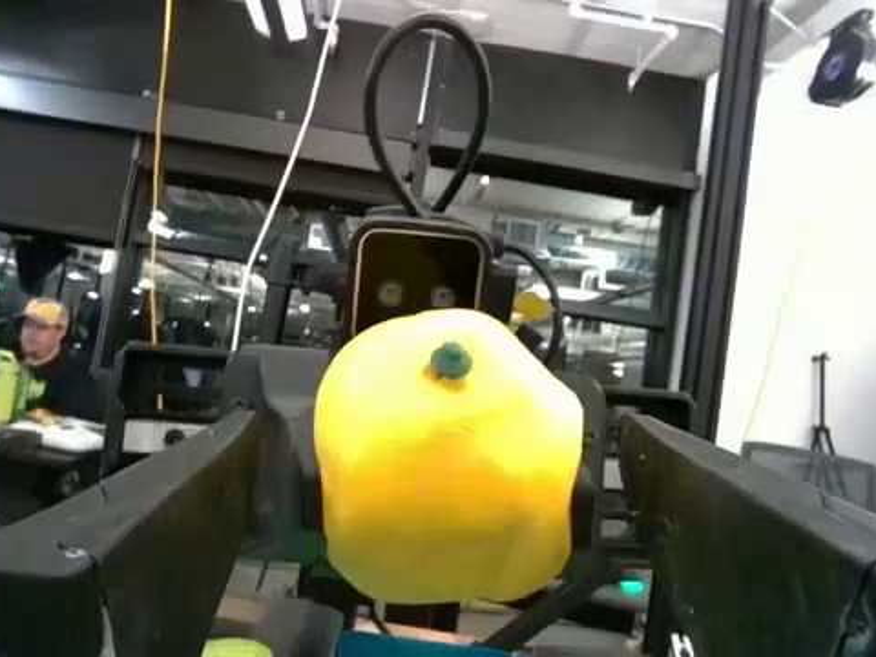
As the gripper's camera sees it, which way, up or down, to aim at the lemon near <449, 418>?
up
